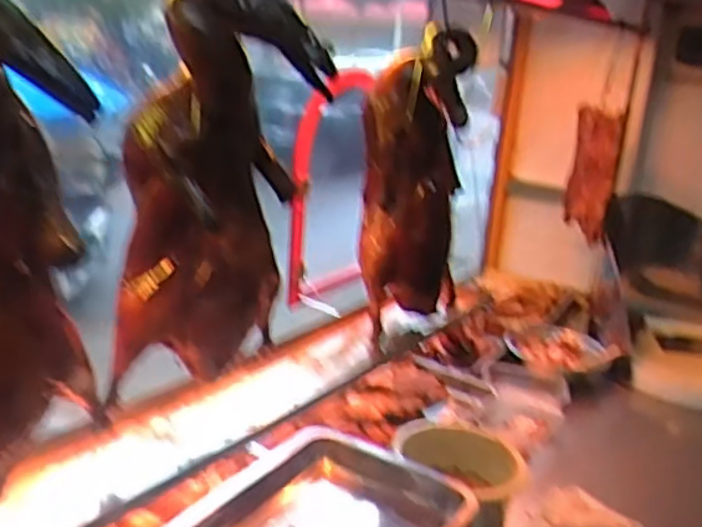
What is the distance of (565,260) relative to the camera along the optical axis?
2026mm

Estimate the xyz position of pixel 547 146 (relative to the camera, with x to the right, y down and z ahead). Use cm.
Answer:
(56.0, -33.5, 201.0)

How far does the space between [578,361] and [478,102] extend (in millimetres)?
912

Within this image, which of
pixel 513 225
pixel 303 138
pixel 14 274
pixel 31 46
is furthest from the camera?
pixel 513 225

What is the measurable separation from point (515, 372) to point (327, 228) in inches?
22.44

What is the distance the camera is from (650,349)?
1.857 meters

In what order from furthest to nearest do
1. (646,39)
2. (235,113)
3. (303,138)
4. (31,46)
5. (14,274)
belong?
(646,39)
(303,138)
(235,113)
(14,274)
(31,46)

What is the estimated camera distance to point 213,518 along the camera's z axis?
2.720 feet

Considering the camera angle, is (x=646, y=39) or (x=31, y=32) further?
(x=646, y=39)

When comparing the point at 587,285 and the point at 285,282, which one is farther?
the point at 587,285

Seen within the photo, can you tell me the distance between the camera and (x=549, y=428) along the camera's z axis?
1.334 meters

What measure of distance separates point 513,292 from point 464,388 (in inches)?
20.29

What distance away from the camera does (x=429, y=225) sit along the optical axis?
3.042 feet

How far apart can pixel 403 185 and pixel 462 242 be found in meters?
1.554

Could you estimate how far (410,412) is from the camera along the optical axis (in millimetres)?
1327

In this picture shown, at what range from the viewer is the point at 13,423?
1.526ft

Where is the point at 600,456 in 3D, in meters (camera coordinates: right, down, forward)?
(0.591, 0.457, 1.668)

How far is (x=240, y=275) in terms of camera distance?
1.986ft

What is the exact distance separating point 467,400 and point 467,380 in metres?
0.049

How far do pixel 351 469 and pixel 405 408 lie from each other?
319 mm

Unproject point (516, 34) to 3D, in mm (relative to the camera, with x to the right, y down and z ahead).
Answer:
(481, -667, 2051)

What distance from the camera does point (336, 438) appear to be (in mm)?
1018

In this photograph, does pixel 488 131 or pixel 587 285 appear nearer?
pixel 587 285
